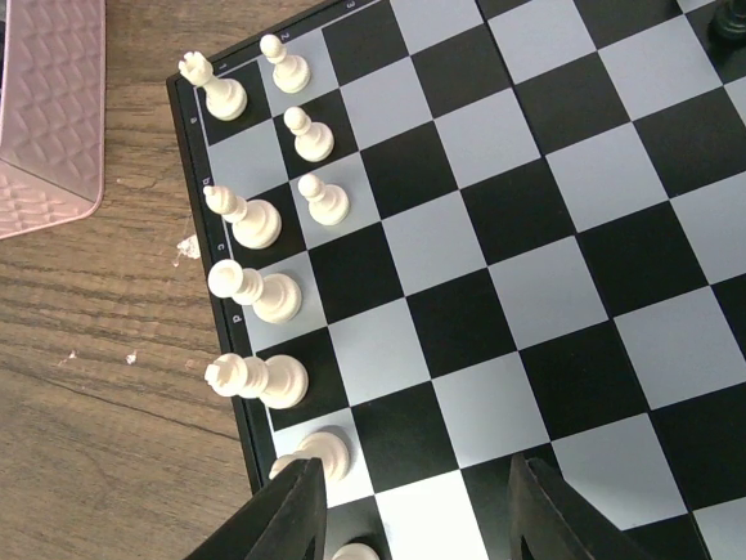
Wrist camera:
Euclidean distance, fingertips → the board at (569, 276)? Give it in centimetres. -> Roughly 10.4 cm.
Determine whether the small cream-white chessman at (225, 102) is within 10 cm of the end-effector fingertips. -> No
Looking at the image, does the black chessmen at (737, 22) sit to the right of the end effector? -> Yes
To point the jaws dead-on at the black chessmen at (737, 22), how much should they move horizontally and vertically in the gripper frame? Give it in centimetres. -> Go 10.8 cm to the right and 8.8 cm up.
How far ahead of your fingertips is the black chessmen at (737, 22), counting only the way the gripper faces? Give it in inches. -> Roughly 4.8 in ahead of the tips.
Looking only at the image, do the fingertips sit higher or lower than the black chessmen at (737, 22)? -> In the image, the fingertips appear lower than the black chessmen at (737, 22).
